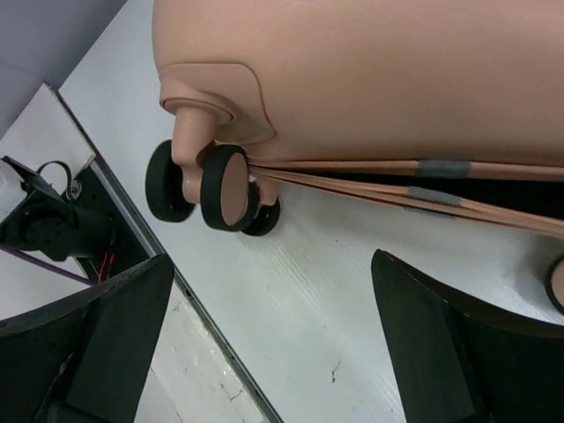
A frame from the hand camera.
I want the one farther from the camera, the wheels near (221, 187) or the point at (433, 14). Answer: The wheels near (221, 187) is the farther one.
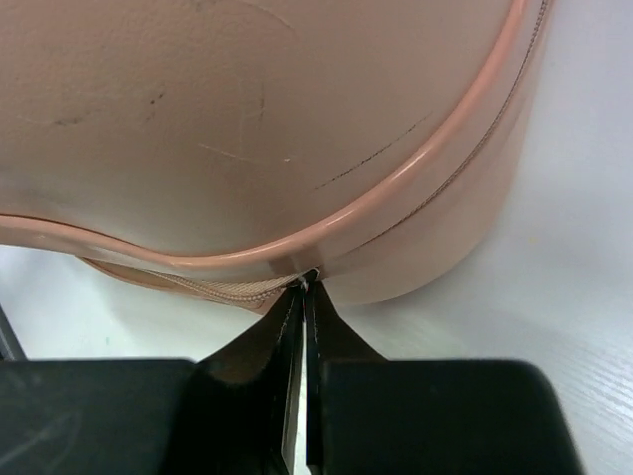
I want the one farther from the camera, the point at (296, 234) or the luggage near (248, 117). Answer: The point at (296, 234) is the farther one.
